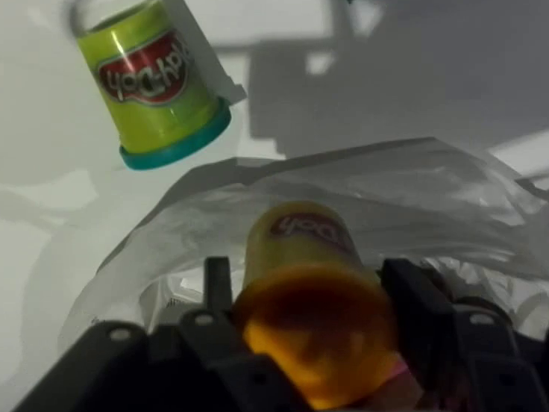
Q: Estimate the true distance between the surface at [435, 164] and the orange pot at [314, 310]. Use a full sentence.
A: Measured in 3D, the distance from the surface at [435, 164] to the orange pot at [314, 310] is 14.6 cm.
Q: how far away is the surface at [482, 207] from the camera in this shot
Use a full sentence.
A: The picture puts the surface at [482, 207] at a depth of 28.0 cm.
Q: If I'm looking through this camera, how far away is the orange pot at [314, 310]? Use a full sentence.
A: The orange pot at [314, 310] has a depth from the camera of 15.4 cm.
Q: What depth does the camera see the surface at [485, 254] at? Use a full sentence.
A: The surface at [485, 254] sits 27.1 cm from the camera.
